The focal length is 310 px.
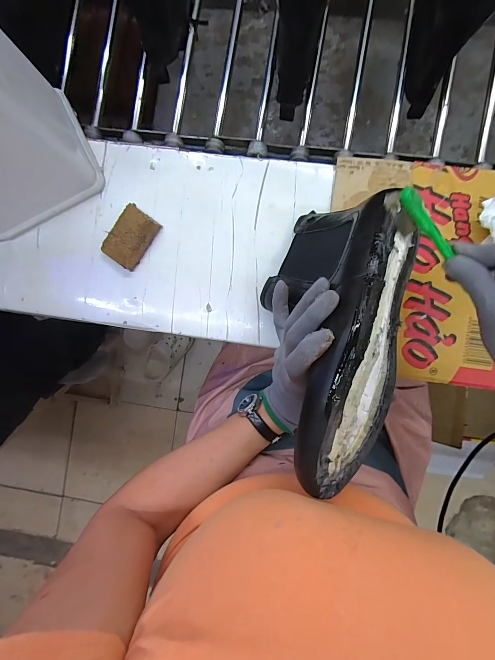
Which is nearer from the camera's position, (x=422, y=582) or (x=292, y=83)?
(x=422, y=582)

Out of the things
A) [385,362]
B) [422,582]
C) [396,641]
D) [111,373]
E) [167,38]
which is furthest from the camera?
[111,373]

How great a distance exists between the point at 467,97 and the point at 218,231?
0.54 m

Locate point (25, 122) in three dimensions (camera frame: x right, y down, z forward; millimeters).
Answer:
(-212, -197, 291)

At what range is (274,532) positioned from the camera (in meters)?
0.18

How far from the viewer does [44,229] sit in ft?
1.34

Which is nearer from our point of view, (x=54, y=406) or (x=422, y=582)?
(x=422, y=582)

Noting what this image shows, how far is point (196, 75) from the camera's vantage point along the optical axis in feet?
2.00

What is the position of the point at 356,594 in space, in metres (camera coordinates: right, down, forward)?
(0.058, 0.141, 0.163)

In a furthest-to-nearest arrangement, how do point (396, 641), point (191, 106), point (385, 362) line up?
1. point (191, 106)
2. point (385, 362)
3. point (396, 641)

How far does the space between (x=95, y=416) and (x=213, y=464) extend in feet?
3.79

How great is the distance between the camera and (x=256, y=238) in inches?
15.15

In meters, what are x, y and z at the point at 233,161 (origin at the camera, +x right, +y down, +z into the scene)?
(-0.018, -0.214, 0.388)

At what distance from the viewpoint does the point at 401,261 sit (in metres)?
0.26

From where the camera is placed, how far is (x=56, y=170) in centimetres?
35.5

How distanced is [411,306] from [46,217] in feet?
1.56

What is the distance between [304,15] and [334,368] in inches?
16.47

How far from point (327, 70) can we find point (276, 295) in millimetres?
545

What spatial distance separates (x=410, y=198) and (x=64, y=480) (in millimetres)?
1557

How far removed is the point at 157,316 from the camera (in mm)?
394

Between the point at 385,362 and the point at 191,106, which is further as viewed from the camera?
the point at 191,106

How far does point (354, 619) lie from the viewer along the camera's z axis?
6.07 inches

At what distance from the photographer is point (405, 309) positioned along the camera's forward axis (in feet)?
1.20
